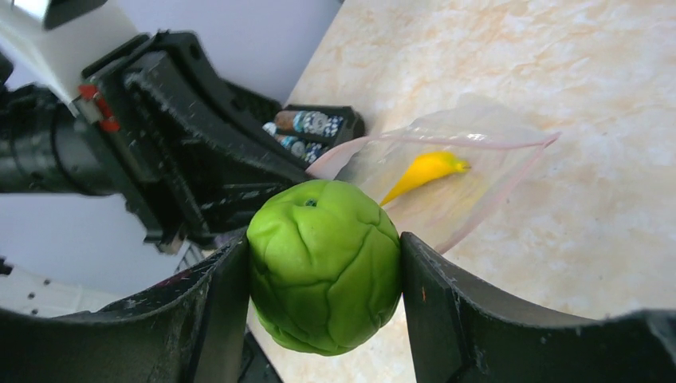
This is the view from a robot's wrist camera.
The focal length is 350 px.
Looking through the camera, the surface at (196, 270) is about 0.100 metres away.
In the real scene, the surface at (477, 223) and the surface at (195, 77) are separated by 0.325 metres, point to point.
The surface at (48, 290) lies at roughly 0.411 metres from the camera.
The surface at (477, 223) lies at roughly 0.382 metres from the camera.
As far as I can tell, the surface at (148, 16) is 0.657 metres from the camera.
In camera coordinates, the surface at (195, 77) has a depth of 0.163 metres.
